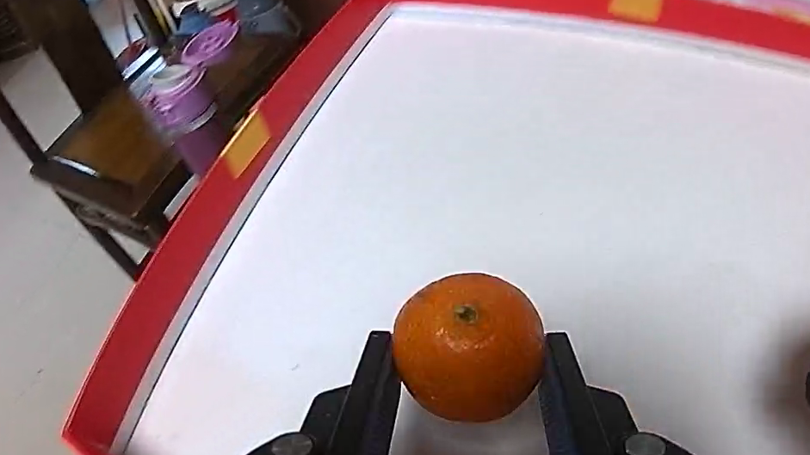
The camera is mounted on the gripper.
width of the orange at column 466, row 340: 3.1 centimetres
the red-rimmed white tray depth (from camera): 18.3 centimetres
